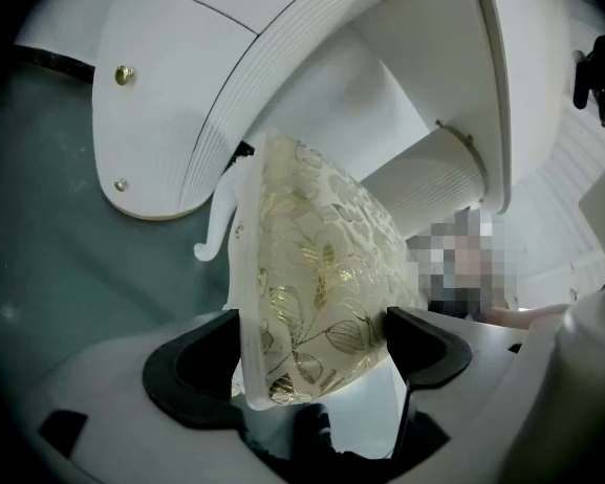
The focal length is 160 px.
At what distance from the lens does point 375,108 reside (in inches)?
12.86

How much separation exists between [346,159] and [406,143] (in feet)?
0.704

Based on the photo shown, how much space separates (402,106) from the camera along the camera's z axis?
306 millimetres

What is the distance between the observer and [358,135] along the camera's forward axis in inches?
16.20

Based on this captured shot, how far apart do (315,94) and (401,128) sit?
281 millimetres

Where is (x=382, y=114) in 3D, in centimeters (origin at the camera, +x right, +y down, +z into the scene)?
(22.3, -36.3, 34.1)

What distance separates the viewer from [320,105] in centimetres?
33.2

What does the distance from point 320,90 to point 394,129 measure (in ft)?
0.839

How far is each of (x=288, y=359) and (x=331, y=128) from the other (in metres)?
0.518

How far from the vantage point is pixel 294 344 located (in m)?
0.074

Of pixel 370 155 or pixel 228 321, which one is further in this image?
pixel 370 155

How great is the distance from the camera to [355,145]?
1.452 ft

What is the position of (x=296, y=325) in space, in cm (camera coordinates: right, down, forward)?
(-0.4, 4.4, 7.8)

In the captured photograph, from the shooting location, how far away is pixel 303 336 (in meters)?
0.078

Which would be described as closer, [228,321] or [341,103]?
[228,321]

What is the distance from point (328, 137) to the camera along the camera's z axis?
1.393 feet

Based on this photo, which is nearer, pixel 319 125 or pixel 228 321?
pixel 228 321
